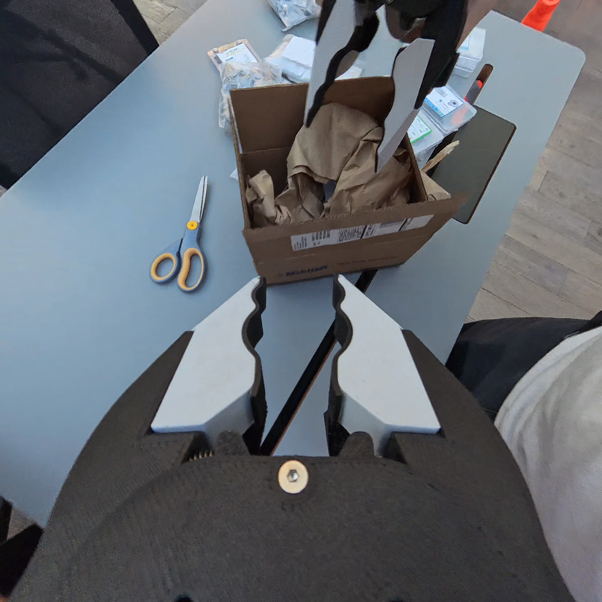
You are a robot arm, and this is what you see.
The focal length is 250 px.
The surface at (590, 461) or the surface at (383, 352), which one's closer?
surface at (383, 352)
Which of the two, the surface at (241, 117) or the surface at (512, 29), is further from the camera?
surface at (512, 29)
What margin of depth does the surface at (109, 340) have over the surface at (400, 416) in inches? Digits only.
12.2
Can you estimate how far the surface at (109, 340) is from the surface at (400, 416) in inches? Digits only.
17.2
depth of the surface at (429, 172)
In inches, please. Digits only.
18.2
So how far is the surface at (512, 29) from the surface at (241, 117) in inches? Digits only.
27.8
